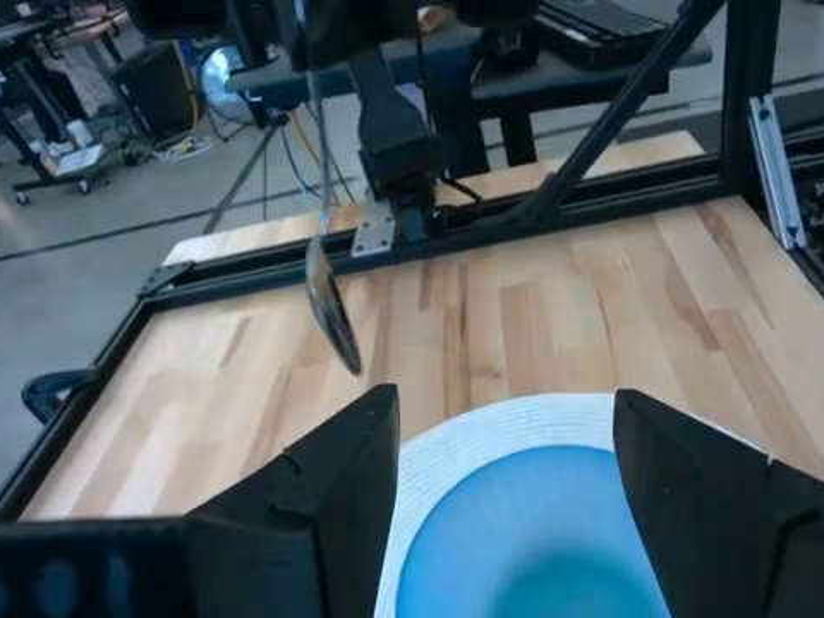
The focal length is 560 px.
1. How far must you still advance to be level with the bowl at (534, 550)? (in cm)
18.6 cm
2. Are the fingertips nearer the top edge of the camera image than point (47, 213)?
no
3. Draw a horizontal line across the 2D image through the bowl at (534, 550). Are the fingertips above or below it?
above
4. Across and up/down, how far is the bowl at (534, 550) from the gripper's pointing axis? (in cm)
3.6 cm right; 20.7 cm down
